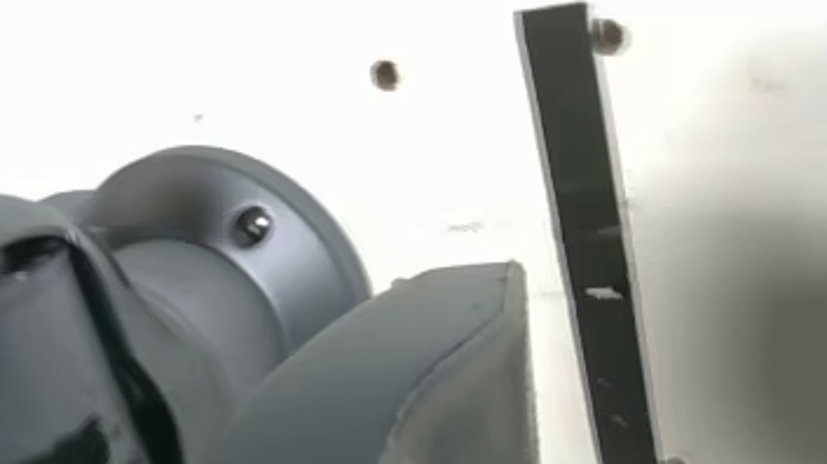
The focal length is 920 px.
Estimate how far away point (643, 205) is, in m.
0.255
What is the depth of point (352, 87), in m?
0.261
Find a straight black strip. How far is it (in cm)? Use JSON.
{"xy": [565, 87], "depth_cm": 24.5}
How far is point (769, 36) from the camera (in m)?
0.225
